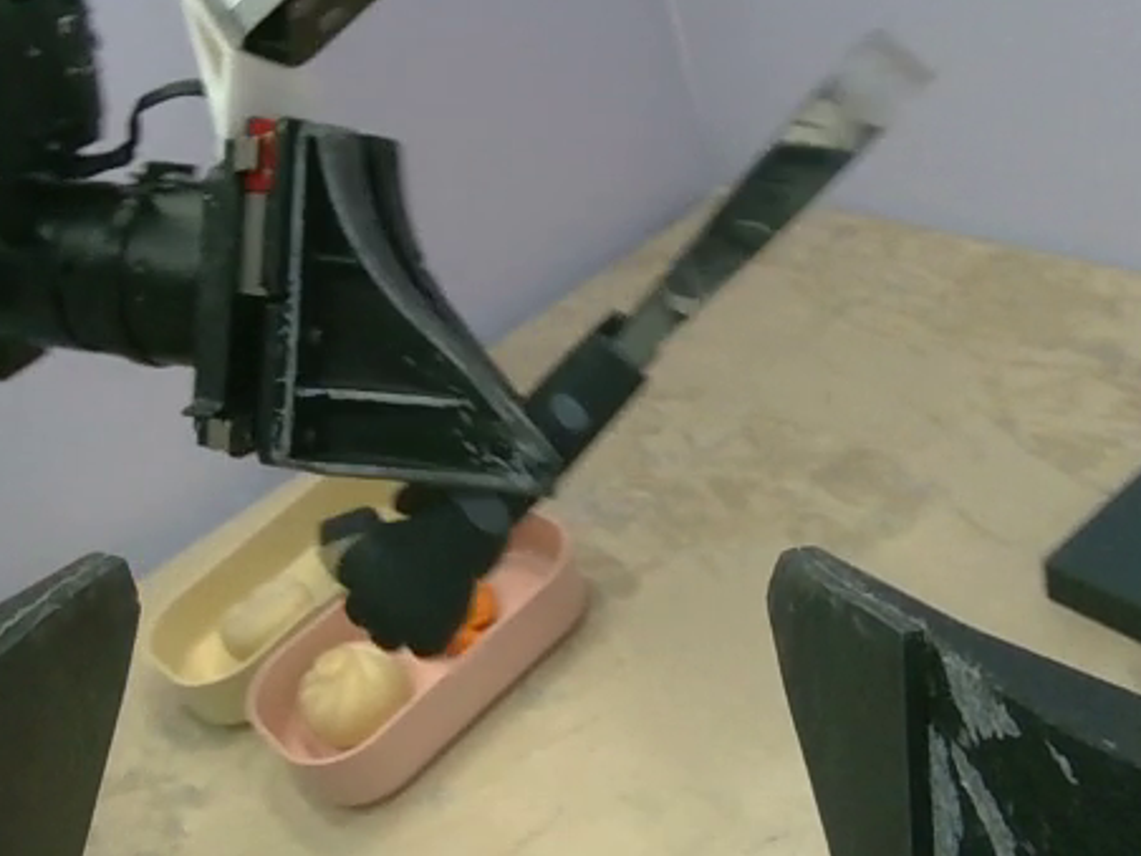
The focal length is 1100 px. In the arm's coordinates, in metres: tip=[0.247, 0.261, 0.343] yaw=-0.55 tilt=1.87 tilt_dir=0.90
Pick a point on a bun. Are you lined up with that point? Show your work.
Bun: at (349, 690)
Where the gripper would land if it went straight down: below the image
Gap right in the image ≈ -0.158 m
Gap up in the image ≈ 0.306 m
Image right, in the arm's axes = (cos(yaw), sin(yaw)) = (cos(-0.55), sin(-0.55)) = (0.853, -0.523)
Image up, in the arm's axes = (-sin(yaw), cos(yaw)) = (0.523, 0.853)
Move = gap right * image right + gap up * image up = -0.158 * (0.853, -0.523) + 0.306 * (0.523, 0.853) = (0.025, 0.344) m
Target = tip + move = (0.247, 0.261) + (0.025, 0.344) = (0.272, 0.605) m
Distance to move = sqrt(0.025^2 + 0.344^2) = 0.345 m
Lined up (within 0.02 m)? 0.345 >= 0.02, so no
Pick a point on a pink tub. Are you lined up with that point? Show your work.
Pink tub: at (463, 698)
Where the gripper would land if it went straight down: below the image
Gap right in the image ≈ -0.101 m
Gap up in the image ≈ 0.296 m
Image right, in the arm's axes = (cos(yaw), sin(yaw)) = (cos(-0.55), sin(-0.55)) = (0.853, -0.523)
Image up, in the arm's axes = (-sin(yaw), cos(yaw)) = (0.523, 0.853)
Move = gap right * image right + gap up * image up = -0.101 * (0.853, -0.523) + 0.296 * (0.523, 0.853) = (0.069, 0.305) m
Target = tip + move = (0.247, 0.261) + (0.069, 0.305) = (0.316, 0.566) m
Distance to move = sqrt(0.069^2 + 0.305^2) = 0.313 m
Lined up (within 0.02 m)? 0.313 >= 0.02, so no
